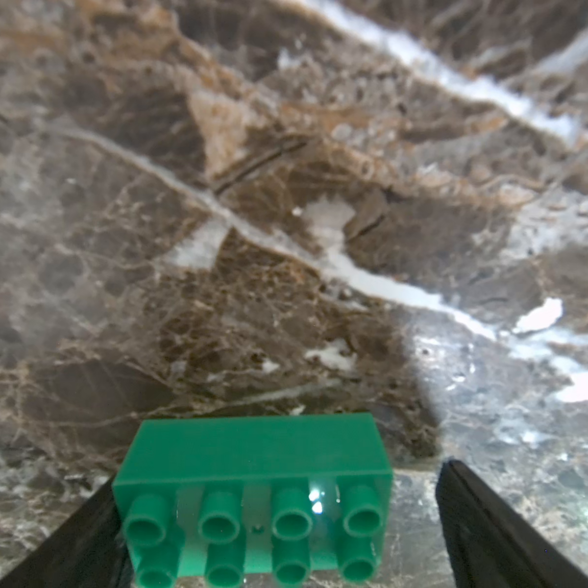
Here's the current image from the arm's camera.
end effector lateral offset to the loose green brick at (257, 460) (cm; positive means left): 0.7
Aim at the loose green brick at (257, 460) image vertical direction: up
